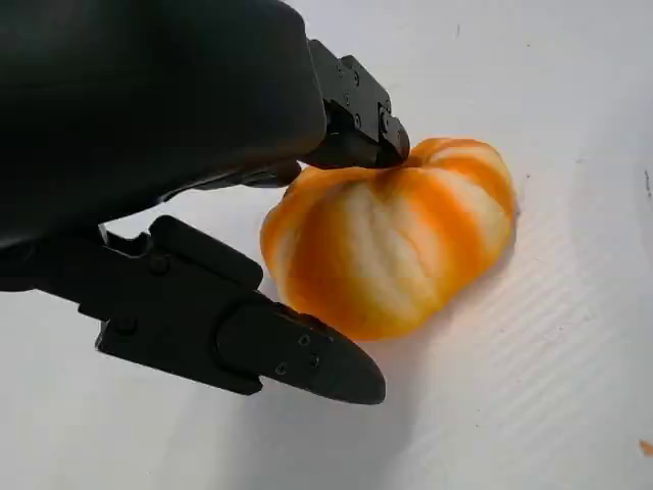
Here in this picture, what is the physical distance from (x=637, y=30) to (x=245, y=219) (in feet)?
0.794

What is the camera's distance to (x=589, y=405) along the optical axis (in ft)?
0.407

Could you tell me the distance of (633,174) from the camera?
0.163 m

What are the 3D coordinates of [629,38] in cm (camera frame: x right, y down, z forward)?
(15.4, -10.9, 20.7)

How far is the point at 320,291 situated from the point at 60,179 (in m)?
0.099

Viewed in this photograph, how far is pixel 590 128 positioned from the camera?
18.5 cm

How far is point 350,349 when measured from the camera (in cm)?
10.7

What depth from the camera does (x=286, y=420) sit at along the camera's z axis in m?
0.166

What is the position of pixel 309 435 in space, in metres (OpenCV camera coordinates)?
(-0.009, 0.075, 0.158)

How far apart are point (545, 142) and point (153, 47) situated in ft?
0.610

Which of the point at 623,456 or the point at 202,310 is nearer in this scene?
the point at 202,310

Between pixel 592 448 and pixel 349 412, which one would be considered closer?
pixel 592 448

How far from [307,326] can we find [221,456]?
0.105 m

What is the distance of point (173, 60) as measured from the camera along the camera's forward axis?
60 millimetres

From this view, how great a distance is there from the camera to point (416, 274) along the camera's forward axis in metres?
0.139

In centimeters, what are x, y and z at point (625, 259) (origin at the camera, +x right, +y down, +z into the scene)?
(10.7, 0.5, 14.4)

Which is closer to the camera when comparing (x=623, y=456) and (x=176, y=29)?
(x=176, y=29)

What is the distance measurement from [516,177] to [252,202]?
0.161m

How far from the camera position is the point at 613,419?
119 mm

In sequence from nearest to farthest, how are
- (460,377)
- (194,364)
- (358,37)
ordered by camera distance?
(194,364) → (460,377) → (358,37)

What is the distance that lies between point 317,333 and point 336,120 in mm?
61

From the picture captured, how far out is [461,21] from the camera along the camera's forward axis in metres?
0.280

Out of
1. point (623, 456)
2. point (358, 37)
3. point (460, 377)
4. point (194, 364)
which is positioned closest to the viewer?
point (194, 364)
